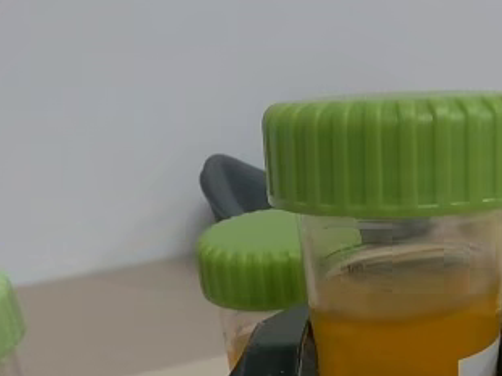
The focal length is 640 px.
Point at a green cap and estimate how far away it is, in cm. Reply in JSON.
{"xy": [407, 154], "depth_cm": 6.7}
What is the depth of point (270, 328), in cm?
8.3
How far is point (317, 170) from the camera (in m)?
0.071
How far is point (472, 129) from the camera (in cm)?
6.8
